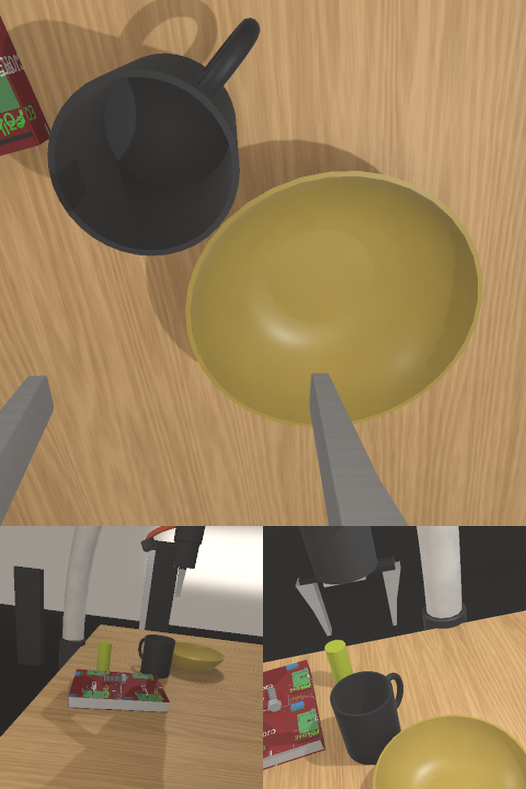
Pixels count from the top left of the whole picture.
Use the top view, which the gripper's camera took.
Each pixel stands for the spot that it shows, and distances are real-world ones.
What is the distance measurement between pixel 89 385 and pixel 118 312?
76 millimetres

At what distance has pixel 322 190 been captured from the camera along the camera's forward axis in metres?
0.31

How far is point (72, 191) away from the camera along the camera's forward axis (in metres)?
0.23

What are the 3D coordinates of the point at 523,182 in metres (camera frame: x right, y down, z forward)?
(0.176, -0.055, 0.342)

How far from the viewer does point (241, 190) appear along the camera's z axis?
33.1cm

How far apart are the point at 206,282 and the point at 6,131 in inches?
5.74

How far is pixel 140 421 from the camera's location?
1.359 feet

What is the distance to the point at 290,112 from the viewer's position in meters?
0.31

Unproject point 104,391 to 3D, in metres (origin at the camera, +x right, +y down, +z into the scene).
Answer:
(-0.128, 0.104, 0.398)

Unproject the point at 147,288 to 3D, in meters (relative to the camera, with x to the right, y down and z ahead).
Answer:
(-0.084, 0.019, 0.360)

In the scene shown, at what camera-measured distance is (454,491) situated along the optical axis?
18.73 inches

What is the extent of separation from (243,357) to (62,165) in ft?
0.63

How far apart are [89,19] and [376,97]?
0.17m

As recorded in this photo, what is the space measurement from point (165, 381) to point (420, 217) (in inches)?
9.09

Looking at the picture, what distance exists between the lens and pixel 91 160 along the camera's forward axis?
269 mm

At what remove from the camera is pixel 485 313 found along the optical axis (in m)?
0.39

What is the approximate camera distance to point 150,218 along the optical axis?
272 millimetres
